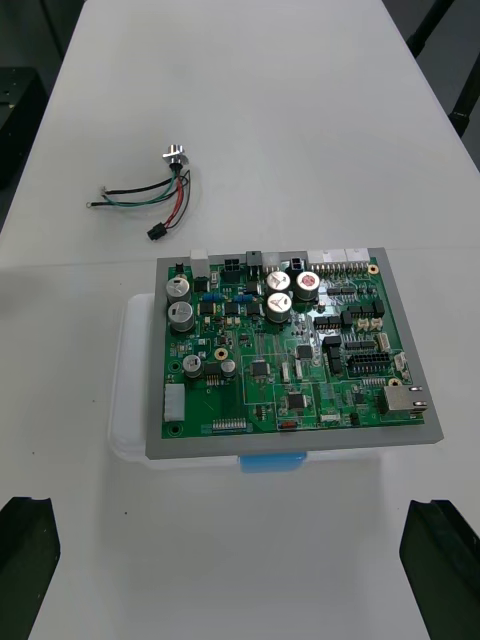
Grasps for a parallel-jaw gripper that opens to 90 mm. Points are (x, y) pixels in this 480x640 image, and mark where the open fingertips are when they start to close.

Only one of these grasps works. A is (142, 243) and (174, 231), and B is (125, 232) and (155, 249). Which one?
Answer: A

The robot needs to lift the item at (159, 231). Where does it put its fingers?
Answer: [[145, 226], [173, 245]]

